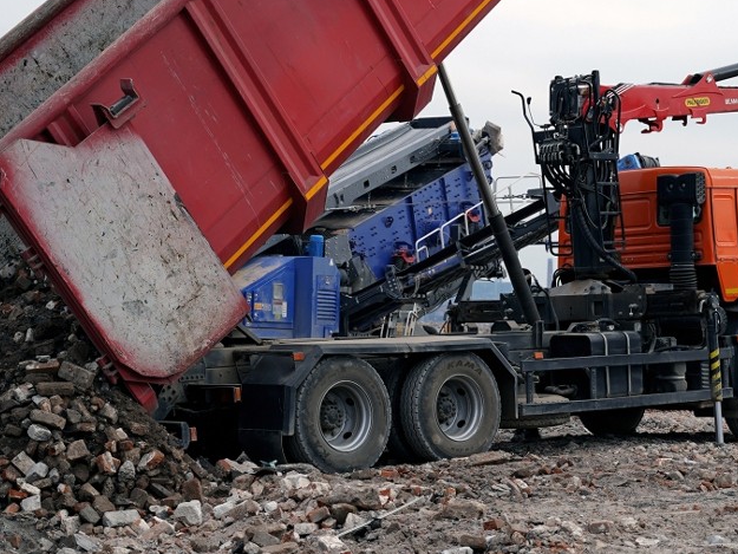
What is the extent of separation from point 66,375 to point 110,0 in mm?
2807

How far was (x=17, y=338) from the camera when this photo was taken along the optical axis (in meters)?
7.92

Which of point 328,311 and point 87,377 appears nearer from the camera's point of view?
point 87,377

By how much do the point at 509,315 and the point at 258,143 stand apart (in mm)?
4321

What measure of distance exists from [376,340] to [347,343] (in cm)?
38

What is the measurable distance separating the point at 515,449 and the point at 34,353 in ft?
16.9

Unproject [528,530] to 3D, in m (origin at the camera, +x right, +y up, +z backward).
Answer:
(0.85, -1.35, -7.11)

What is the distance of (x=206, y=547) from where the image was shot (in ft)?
22.6

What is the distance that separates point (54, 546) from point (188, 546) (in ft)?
2.22

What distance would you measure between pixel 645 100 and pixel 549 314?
7.45ft

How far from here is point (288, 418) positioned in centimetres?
866

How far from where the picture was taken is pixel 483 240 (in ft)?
55.2

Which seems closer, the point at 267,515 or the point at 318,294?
the point at 267,515

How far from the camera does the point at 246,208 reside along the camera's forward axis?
8139 mm

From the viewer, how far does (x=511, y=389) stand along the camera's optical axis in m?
10.5

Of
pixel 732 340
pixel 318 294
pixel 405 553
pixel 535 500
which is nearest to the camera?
pixel 405 553

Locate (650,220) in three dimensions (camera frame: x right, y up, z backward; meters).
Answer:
(2.58, 0.52, -12.09)

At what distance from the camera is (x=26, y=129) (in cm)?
722

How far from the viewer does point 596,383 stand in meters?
11.3

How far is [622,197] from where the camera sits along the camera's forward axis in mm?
12260

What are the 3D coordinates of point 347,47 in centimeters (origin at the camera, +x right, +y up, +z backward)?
(-14, 151, -861)

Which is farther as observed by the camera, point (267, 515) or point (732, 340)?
point (732, 340)

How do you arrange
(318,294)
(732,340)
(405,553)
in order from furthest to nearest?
(318,294) → (732,340) → (405,553)
